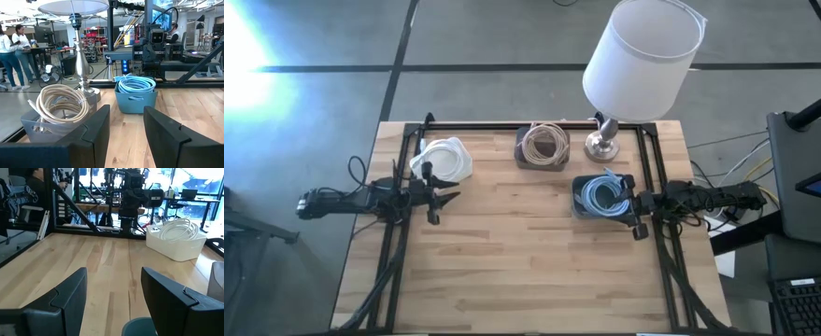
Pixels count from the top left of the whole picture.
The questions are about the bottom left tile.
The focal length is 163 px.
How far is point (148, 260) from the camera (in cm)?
55.4
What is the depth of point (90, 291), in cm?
38.6
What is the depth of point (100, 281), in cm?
42.6
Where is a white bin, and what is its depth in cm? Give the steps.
Location: (176, 238)
Endpoints: (146, 238), (201, 250)
Size in pixels = sqrt((201 - 146)**2 + (250 - 238)**2) = 56 px
Real size ~ 20.0 cm
Depth = focal length * real size / size in pixels = 163 * 20.0 / 56 = 58.2 cm
